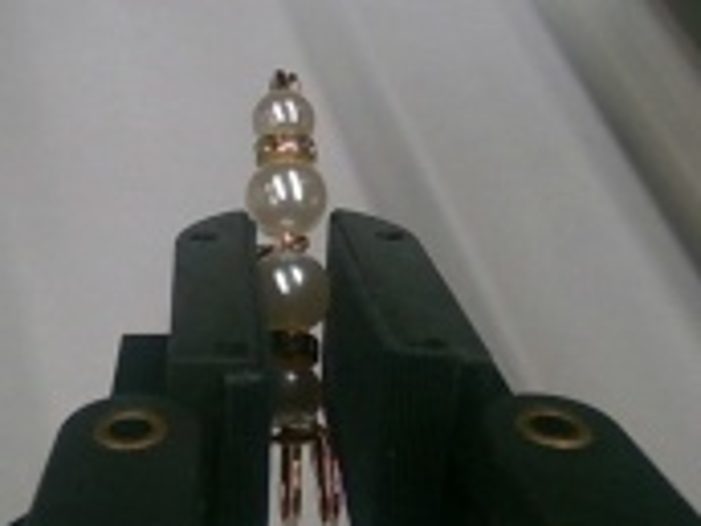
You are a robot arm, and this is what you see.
Query: Please tell me the depth of point (328,10) as seen from the camera.
A: 46 inches
B: 10 inches
C: 28 inches
D: 17 inches
Result: B
Query: which is deeper point (527,218) or point (295,311)
A: point (527,218)
B: point (295,311)
Result: A
Query: Which has the larger depth value, point (116,328) or point (466,165)?
A: point (116,328)
B: point (466,165)
Result: B
Query: please estimate depth for point (344,193)
A: 19 inches
B: 5 inches
C: 9 inches
D: 39 inches
Result: C
